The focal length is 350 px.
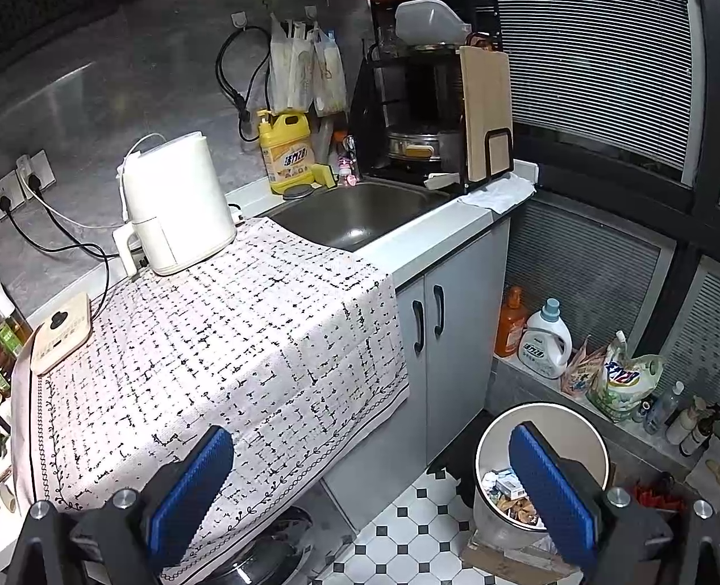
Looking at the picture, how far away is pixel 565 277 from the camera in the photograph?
34.55 inches

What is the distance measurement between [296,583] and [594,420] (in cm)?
104.8

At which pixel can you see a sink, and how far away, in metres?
[359,215], 0.949 metres

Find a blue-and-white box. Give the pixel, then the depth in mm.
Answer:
(507, 483), 603 mm

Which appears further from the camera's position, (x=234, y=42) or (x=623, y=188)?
(x=234, y=42)

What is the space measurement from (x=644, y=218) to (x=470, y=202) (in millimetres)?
431

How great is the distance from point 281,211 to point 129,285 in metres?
0.41

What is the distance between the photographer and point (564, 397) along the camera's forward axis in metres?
0.90

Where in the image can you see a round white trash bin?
(487,516)

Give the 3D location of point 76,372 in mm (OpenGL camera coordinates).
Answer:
(-508, -126, -458)

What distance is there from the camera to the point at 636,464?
736 millimetres

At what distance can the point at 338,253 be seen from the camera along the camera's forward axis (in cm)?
59.6

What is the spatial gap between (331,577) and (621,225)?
53.07 inches

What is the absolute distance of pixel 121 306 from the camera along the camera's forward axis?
60.6 centimetres

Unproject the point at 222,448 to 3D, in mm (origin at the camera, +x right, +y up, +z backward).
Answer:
(-46, -51, -101)

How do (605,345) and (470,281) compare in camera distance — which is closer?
(470,281)

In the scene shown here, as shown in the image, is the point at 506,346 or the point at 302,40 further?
the point at 506,346

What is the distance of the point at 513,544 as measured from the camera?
487 millimetres

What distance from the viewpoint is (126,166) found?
1.688ft

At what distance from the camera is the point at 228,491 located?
44.1 centimetres
